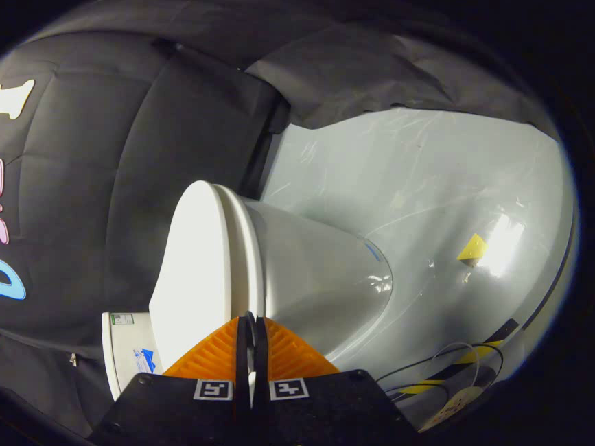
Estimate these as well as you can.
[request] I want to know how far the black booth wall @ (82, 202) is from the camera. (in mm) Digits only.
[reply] 468
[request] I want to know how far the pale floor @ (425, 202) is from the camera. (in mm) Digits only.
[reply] 392
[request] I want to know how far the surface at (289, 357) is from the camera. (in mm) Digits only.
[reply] 92
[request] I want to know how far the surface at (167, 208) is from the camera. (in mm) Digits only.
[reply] 683
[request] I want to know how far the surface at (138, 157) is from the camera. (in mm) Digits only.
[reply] 534
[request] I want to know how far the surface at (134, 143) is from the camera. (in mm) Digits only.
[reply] 505
